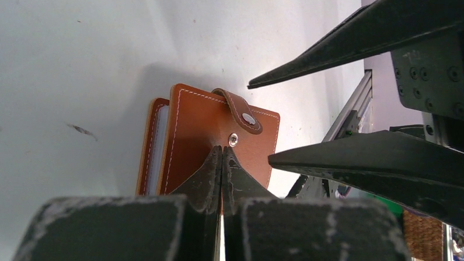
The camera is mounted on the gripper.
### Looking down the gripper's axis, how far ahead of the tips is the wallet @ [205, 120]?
~9 mm

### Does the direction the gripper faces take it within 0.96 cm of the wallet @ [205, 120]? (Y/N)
N

